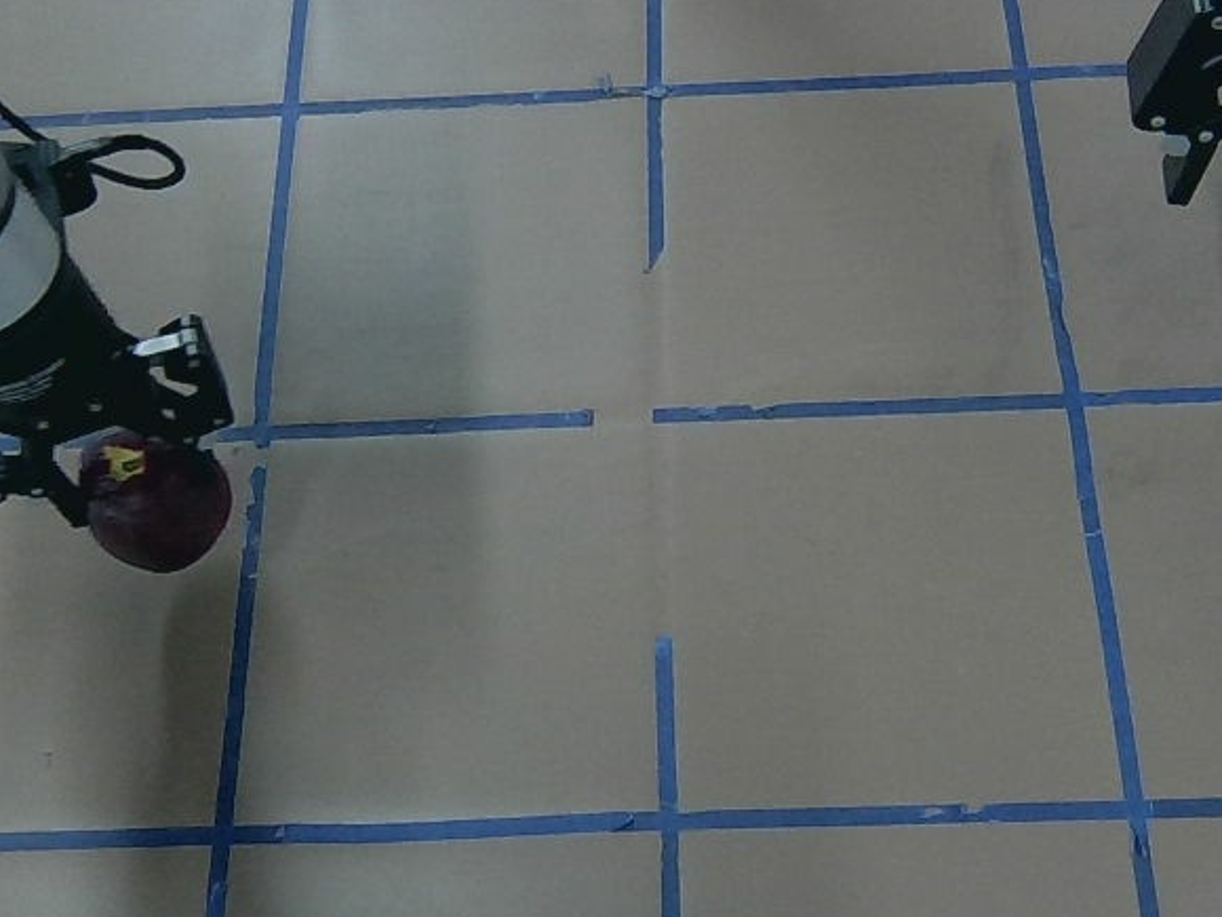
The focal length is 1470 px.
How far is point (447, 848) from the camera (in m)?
0.788
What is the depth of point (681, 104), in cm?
97.9
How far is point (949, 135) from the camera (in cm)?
95.1
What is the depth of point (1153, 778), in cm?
78.1
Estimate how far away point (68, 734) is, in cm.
82.6
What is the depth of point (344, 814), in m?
0.798
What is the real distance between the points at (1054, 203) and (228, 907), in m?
0.643
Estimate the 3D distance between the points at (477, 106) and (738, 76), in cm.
17.6
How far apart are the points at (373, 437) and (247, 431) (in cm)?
7.9
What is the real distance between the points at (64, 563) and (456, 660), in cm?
24.3
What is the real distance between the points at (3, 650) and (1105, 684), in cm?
62.1
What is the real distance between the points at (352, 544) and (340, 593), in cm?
3.2
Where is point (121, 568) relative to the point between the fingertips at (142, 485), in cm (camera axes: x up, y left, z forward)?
-5.1, 4.1, 8.8
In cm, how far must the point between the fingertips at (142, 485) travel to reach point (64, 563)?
12.7
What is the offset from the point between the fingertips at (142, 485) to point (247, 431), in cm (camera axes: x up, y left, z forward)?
3.0, -2.4, 12.2
